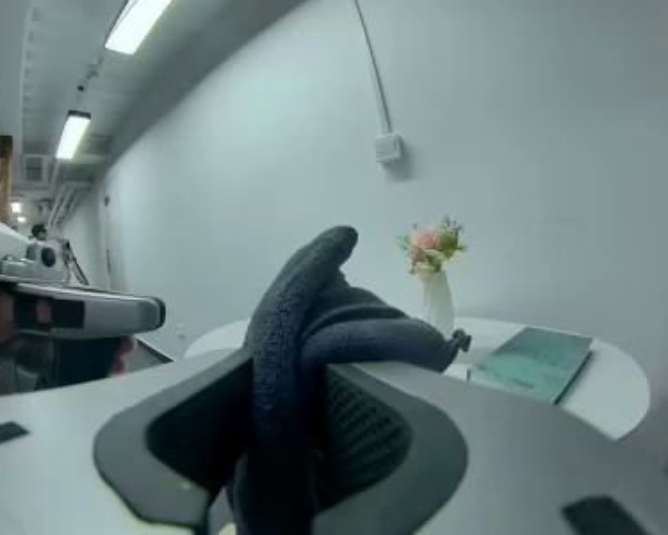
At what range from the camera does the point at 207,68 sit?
1296 millimetres

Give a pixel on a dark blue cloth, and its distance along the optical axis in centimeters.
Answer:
(305, 362), 9.8 centimeters

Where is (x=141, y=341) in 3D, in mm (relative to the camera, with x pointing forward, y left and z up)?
(2346, 1928, -843)

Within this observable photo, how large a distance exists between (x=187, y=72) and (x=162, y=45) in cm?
38.3

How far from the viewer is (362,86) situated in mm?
877

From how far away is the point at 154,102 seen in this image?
1.697 m

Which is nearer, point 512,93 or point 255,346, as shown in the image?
point 255,346

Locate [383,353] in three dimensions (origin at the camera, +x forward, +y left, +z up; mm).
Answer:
(102, -19, -32)

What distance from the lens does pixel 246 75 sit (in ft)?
3.747

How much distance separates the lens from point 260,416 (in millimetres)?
98

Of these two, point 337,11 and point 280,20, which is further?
point 280,20

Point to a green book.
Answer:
(537, 362)

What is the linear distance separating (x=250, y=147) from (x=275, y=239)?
49.5cm

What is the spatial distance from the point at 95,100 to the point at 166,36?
3.730 feet

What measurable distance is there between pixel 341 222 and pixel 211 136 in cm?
101.0

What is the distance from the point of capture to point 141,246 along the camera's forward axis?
2.087m

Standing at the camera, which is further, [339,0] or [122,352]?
[339,0]

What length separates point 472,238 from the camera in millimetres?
812

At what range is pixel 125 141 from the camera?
6.893 feet
